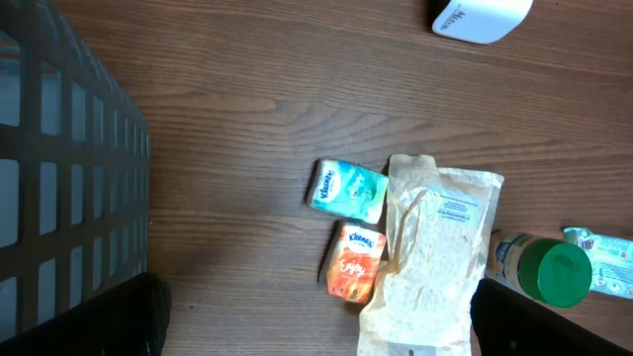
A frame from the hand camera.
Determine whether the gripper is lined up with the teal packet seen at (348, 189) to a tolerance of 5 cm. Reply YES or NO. NO.
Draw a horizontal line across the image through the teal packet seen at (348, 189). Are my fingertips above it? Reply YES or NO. NO.
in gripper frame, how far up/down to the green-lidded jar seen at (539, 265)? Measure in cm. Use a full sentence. The up/down offset of the green-lidded jar seen at (539, 265) from the tool axis, in the gripper's frame, is 14.1 cm down.
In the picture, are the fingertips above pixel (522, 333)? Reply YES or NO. YES.
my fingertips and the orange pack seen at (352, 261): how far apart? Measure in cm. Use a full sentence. The orange pack seen at (352, 261) is located 24.5 cm from the end effector's fingertips.
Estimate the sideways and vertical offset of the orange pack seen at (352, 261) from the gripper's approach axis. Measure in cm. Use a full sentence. To line the gripper up with the orange pack seen at (352, 261) in its own frame, it should move 3.5 cm to the right and 15.0 cm down.
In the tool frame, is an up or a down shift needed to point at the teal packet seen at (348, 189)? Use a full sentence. To aim directly at the teal packet seen at (348, 189), the end effector must shift, in its own frame, down.
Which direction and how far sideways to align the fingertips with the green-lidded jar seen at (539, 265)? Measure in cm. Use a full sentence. Centering the tool tip on the green-lidded jar seen at (539, 265) calls for a sideways translation of 21.7 cm to the right.
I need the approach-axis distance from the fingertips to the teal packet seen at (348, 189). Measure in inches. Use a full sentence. Projected onto the approach axis, the distance from the fingertips to the teal packet seen at (348, 189) comes to 8.6 in.
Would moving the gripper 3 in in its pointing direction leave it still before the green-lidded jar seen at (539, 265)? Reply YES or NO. YES.
